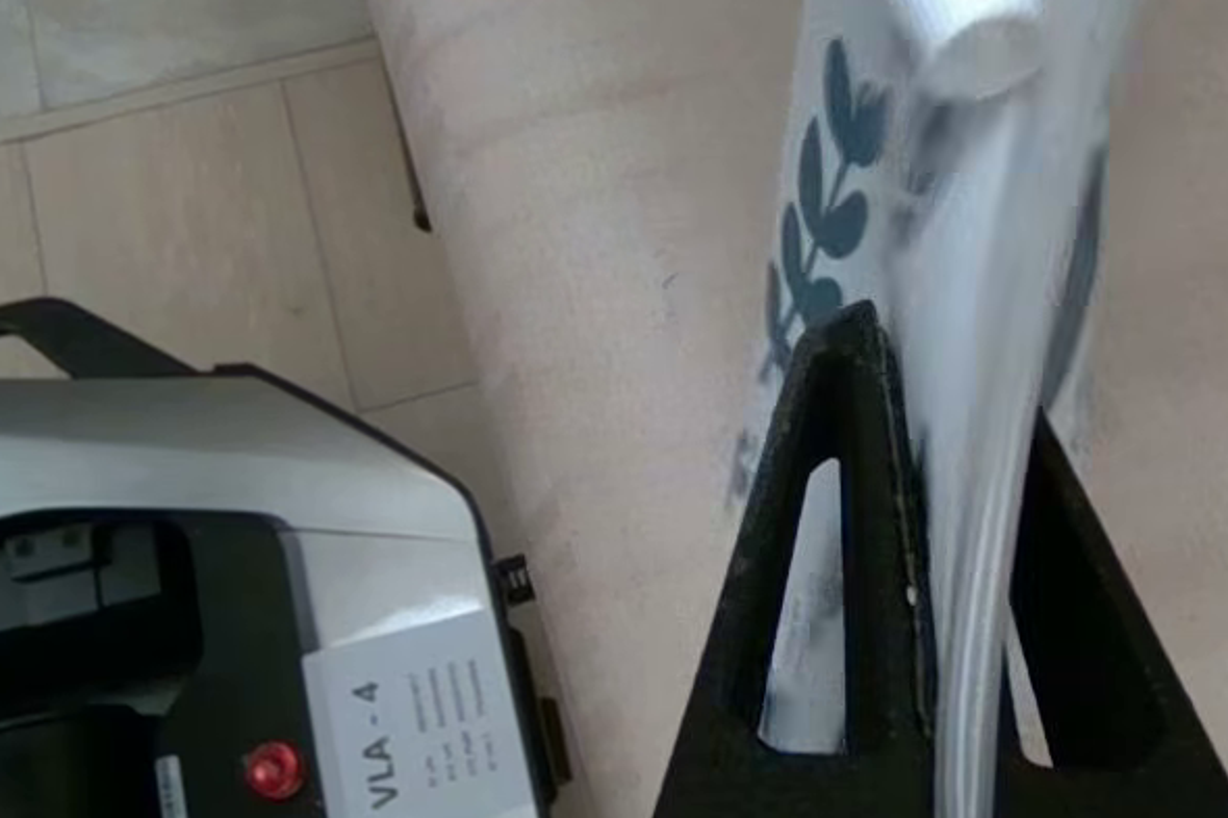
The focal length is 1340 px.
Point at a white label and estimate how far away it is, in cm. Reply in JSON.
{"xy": [419, 739], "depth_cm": 68.7}
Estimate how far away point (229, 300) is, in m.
1.039
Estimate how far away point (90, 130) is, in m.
1.097
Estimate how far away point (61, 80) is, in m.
1.114
